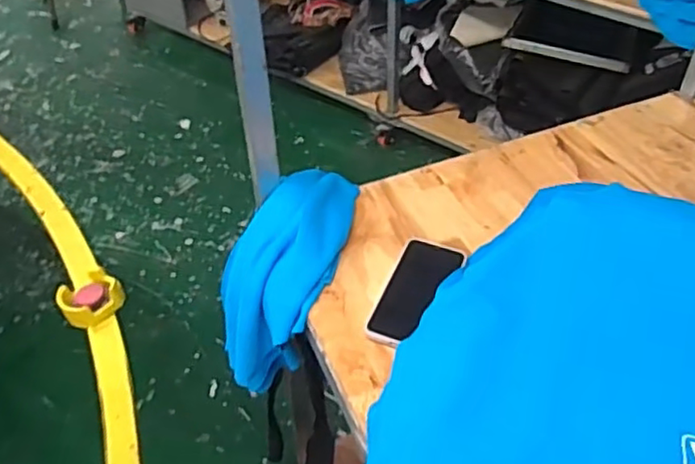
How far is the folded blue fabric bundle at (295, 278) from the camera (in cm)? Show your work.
Opposite edges: (320, 169), (236, 383)
True size ≈ 29.7 cm
Size in pixels = √((320 - 236)² + (383 - 169)²) = 230 px
Focal length ≈ 630 px
Distance = focal length × true size / size in pixels = 630 × 29.7 / 230 = 81.4 cm
